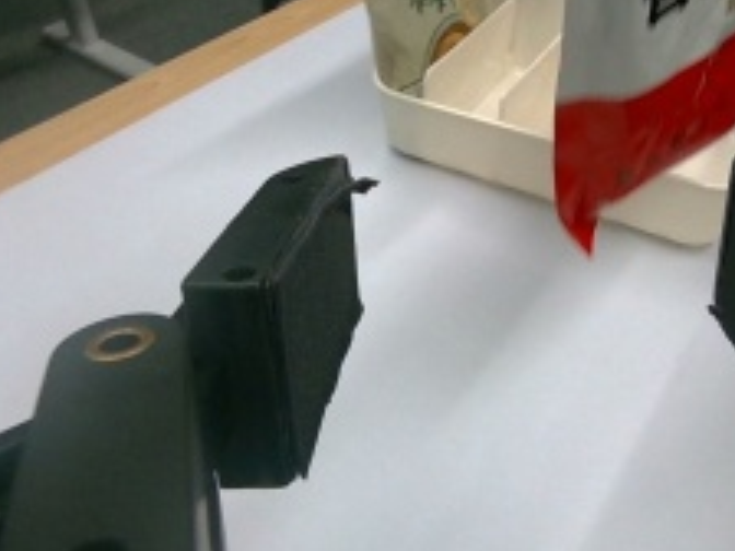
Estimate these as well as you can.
<question>distance from pixel x=280, y=470 to pixel x=684, y=195 (metres)? Answer in JSON.</question>
<answer>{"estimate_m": 0.317}</answer>
<question>distance from pixel x=205, y=185 to pixel x=172, y=4 (metres)? Answer in JSON.</question>
<answer>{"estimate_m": 1.845}</answer>
<question>distance from pixel x=431, y=362 to pixel x=720, y=37 (metres)? Answer in JSON.</question>
<answer>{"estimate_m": 0.189}</answer>
<question>Estimate how far from the lens pixel x=684, y=195 is. (Unit: metres) Answer in JSON.</question>
<answer>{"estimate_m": 0.345}</answer>
<question>the depth at pixel x=720, y=37 (metres)? Answer in JSON.</question>
<answer>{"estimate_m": 0.222}</answer>
<question>what depth is pixel x=280, y=470 at
(Unit: metres) Answer in JSON.</question>
<answer>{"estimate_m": 0.086}</answer>
<question>Depth check: is pixel x=710, y=70 in front of pixel x=431, y=362 from the camera's point of view? Answer in JSON.</question>
<answer>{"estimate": true}</answer>
